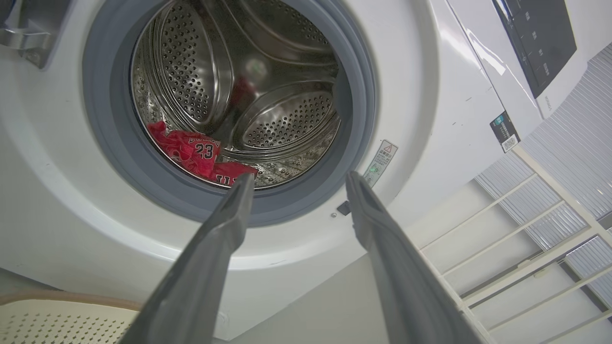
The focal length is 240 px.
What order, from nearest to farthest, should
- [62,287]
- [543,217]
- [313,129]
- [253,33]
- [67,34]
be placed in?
[67,34]
[62,287]
[253,33]
[313,129]
[543,217]

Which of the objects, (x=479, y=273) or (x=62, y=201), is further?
(x=479, y=273)

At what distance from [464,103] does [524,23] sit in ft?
0.338

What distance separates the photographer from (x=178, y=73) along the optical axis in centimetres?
60.3

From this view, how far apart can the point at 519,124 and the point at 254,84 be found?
1.819 ft

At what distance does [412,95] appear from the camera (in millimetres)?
281

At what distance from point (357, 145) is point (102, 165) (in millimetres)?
332

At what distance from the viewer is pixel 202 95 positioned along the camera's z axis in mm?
635

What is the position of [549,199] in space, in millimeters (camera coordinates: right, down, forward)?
(1871, 261, 1694)

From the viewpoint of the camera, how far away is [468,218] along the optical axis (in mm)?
2024

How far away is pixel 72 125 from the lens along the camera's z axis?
265 mm

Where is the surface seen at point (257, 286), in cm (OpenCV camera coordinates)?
(-8.4, 21.9, 42.3)

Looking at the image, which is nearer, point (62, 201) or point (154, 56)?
point (62, 201)

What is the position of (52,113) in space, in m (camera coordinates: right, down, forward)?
(-0.285, -0.060, 0.254)

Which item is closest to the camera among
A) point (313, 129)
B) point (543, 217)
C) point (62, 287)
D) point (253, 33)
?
point (62, 287)

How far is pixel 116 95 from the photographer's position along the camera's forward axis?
285 millimetres

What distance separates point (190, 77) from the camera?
0.612 metres

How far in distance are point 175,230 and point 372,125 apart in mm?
328

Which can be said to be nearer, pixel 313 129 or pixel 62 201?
pixel 62 201

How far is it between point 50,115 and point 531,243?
106.69 inches

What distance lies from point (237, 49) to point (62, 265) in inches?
21.36

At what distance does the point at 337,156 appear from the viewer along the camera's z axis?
0.333m

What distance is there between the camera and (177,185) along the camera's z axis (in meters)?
0.359
